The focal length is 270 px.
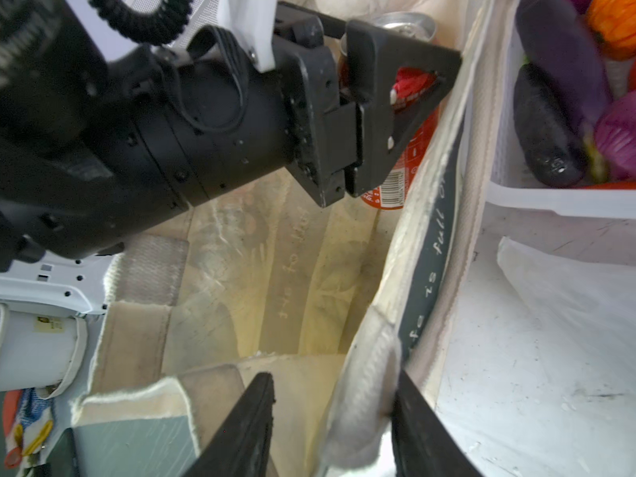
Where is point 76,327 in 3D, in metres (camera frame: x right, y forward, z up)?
(-0.555, 0.639, -0.191)

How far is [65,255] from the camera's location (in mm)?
106

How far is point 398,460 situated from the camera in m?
0.084

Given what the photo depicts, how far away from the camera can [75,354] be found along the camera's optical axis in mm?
621

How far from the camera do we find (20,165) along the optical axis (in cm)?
6.8

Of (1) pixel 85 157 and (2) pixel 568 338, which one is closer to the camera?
(1) pixel 85 157

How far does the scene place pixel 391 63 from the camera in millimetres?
100

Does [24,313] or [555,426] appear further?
[24,313]

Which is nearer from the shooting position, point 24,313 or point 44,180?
point 44,180

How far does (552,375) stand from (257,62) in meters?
0.306

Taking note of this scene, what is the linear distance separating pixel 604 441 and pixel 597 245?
145 mm

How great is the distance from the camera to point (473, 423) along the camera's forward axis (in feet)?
0.797

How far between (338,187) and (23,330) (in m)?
0.764

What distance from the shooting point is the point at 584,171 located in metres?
0.221

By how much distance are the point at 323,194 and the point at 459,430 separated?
0.257 metres

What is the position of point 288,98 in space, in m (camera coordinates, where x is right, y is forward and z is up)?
(-0.012, 0.108, 0.054)

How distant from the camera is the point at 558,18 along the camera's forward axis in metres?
0.243
